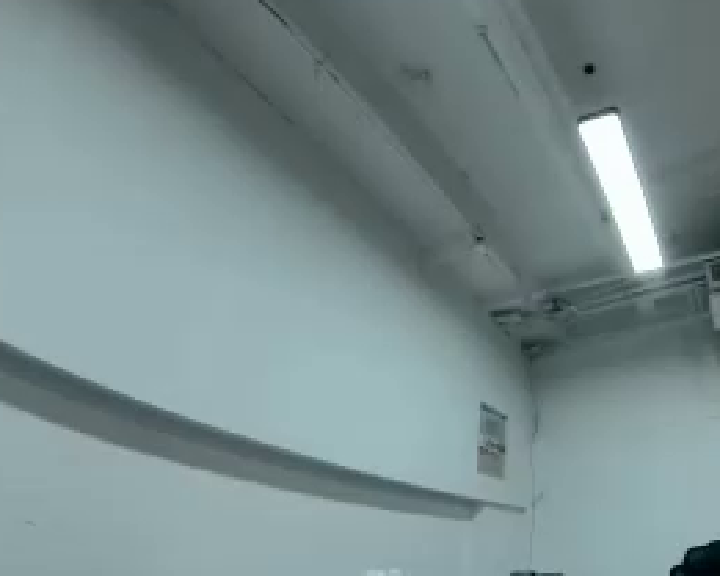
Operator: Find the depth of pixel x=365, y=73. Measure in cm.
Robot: 226
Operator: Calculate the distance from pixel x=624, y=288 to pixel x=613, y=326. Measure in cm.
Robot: 62
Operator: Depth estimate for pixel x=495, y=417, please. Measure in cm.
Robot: 307
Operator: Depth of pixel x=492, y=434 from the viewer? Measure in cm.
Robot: 299
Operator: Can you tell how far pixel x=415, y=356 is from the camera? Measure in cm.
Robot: 264
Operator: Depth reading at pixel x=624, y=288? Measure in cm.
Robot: 288
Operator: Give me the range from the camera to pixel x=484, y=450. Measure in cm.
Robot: 285
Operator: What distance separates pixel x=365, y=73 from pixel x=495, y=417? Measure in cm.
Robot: 254
